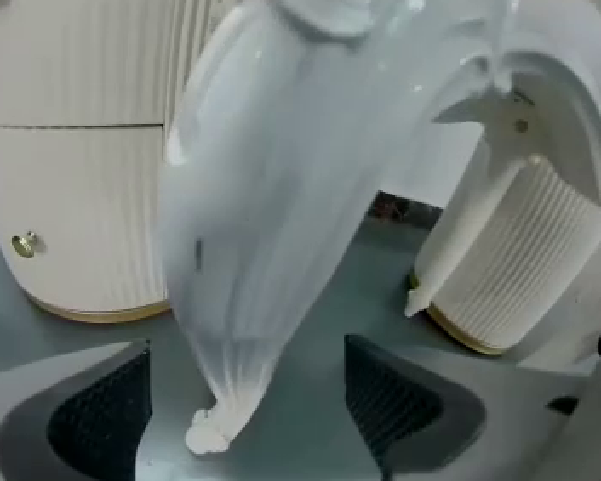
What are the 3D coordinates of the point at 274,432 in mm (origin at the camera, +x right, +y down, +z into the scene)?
(-20, 214, 252)

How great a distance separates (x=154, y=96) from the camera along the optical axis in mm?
158

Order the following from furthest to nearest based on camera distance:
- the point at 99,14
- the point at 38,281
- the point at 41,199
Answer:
1. the point at 38,281
2. the point at 41,199
3. the point at 99,14

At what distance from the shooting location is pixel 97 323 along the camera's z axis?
26.9 cm

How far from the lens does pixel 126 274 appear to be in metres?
0.240

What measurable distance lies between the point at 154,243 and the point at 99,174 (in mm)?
94

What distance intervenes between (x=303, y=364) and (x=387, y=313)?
19.1 centimetres

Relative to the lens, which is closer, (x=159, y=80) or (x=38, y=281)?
(x=159, y=80)

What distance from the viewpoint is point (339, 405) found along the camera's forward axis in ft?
0.984

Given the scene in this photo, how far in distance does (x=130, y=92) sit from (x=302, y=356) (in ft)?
1.169

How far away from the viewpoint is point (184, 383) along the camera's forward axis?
0.850 feet

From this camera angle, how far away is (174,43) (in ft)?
0.473

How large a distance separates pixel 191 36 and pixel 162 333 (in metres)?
0.334

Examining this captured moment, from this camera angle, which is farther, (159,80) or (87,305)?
(87,305)

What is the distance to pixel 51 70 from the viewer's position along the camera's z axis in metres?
0.103

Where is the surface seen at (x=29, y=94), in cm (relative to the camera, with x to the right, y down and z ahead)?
(-19.0, -10.5, 10.4)

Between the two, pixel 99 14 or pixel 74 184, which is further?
pixel 74 184

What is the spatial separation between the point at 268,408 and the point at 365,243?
1.353 ft

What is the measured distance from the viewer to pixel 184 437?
214 millimetres

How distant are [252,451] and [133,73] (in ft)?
1.197

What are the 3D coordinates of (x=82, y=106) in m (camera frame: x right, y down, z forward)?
(-0.155, -0.098, 0.129)

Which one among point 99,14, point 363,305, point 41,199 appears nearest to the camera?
point 99,14

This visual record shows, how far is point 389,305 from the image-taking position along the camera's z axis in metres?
0.465
